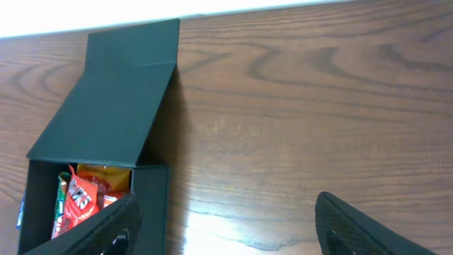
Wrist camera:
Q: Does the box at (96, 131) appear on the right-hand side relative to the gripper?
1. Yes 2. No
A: 2.
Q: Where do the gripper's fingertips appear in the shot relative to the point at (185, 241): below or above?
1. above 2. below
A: 1.
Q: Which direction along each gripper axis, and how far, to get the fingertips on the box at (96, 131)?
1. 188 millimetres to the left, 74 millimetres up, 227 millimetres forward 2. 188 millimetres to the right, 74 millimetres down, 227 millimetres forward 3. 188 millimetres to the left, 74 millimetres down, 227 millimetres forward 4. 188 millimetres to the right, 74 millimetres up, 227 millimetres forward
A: 3.
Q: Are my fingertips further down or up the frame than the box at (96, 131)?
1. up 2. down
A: 2.
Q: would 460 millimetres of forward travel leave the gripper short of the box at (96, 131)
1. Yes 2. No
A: 2.
